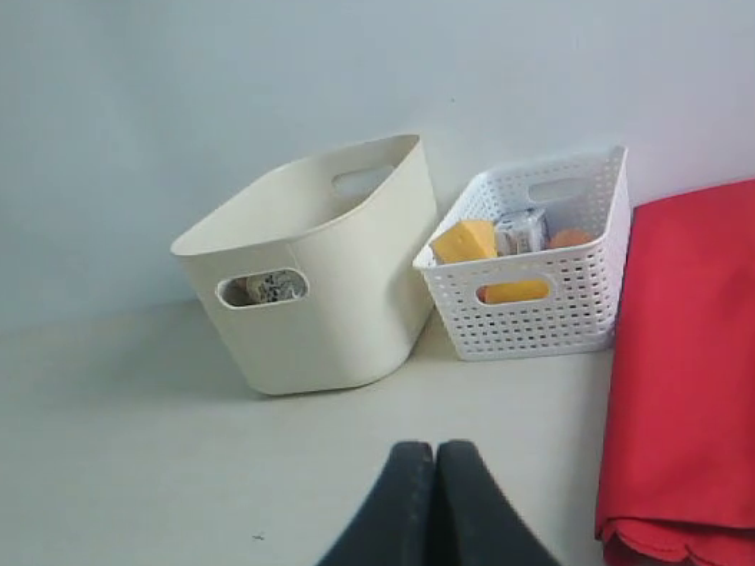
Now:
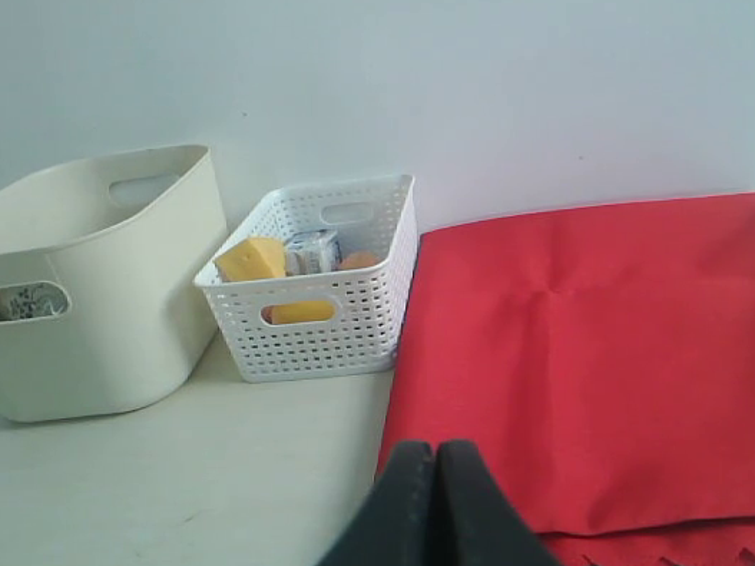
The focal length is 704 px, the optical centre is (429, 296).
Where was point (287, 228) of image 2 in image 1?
[494, 209]
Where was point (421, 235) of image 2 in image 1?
[635, 208]
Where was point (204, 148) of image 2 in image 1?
[416, 137]
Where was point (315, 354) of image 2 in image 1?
[530, 333]
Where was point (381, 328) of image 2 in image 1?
[598, 307]
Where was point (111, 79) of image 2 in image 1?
[332, 79]
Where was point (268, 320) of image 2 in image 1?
[483, 299]
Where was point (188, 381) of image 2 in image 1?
[409, 359]
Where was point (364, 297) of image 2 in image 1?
[580, 274]
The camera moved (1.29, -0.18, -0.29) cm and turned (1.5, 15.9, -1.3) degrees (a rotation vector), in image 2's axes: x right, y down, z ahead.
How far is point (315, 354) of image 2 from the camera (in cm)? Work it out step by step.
Same point in image 1: (530, 333)
Lens distortion: small
With the camera's turn undone = (530, 333) rotated by (-1.5, -15.9, 1.3) degrees = (332, 352)
Shift in x = 332 − 315 = 17 px
Pixels from centre = 332 − 429 = -97 px
Depth = (focal length × move right − pixels from centre × move ahead) ÷ shift = (704 × 1.29 − (-97) × (-0.29)) ÷ 17 = (908.16 − 28.13) ÷ 17 = 880.03 ÷ 17 = 51.8 cm
